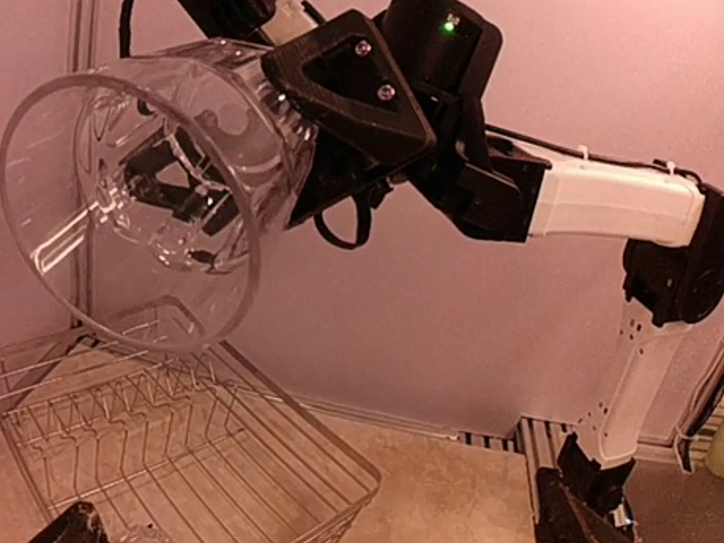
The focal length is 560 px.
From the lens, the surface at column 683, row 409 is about 0.810 m away.
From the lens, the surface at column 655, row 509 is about 0.691 m away.
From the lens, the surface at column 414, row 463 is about 0.724 m away.
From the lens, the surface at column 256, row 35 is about 0.246 m away.
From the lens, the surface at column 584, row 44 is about 0.610 m away.
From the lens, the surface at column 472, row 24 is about 0.262 m away.
